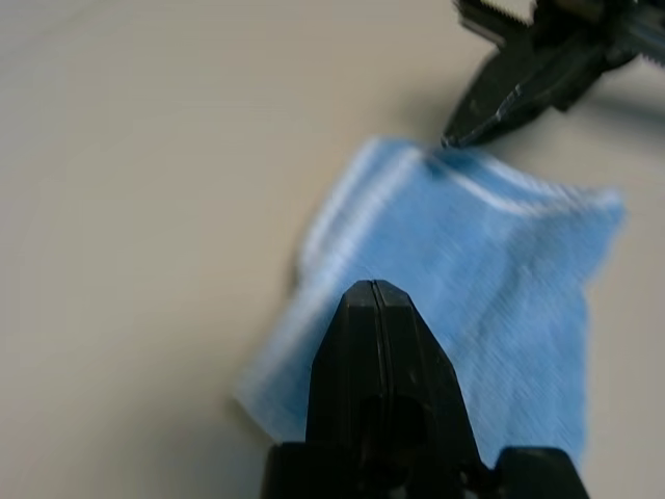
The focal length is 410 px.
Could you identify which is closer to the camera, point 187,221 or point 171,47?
point 187,221

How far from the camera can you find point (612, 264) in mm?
217

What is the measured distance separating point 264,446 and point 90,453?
0.070 m

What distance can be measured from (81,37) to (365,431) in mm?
402

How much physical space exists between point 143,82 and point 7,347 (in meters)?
0.207

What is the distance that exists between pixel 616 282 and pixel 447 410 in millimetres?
186

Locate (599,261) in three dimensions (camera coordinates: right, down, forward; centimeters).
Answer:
(14.0, 0.5, 21.4)

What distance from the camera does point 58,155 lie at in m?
0.259

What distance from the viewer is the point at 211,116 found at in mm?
281

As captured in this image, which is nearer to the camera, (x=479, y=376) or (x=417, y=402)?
(x=417, y=402)

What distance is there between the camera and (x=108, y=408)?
0.172 m

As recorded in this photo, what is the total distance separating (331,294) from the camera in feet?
0.606

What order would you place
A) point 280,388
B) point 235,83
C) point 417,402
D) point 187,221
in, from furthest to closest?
1. point 235,83
2. point 187,221
3. point 280,388
4. point 417,402

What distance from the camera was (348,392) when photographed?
79 mm

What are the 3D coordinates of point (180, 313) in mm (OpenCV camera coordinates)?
(-74, 30, 197)

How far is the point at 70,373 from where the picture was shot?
18.0 cm

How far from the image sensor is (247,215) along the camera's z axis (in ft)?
0.762

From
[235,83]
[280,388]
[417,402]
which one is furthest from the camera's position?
[235,83]

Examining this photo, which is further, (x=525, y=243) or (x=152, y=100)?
(x=152, y=100)

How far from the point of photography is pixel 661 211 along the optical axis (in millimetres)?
238

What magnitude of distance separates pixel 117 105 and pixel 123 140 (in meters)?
0.040

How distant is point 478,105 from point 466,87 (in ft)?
0.465

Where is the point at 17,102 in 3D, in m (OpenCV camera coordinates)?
(-0.226, -0.107, 0.289)
